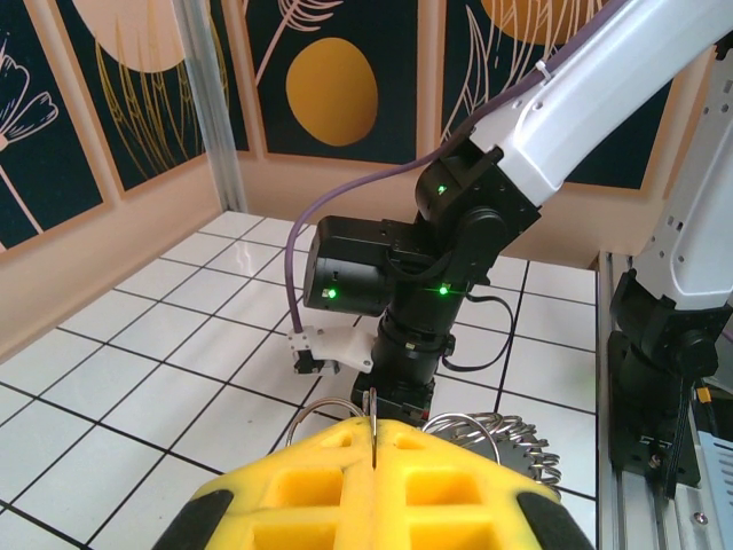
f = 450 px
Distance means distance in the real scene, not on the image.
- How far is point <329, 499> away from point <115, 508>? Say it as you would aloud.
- forty-four centimetres
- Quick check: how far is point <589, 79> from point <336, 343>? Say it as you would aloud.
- twenty-seven centimetres
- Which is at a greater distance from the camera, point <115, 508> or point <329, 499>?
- point <115, 508>
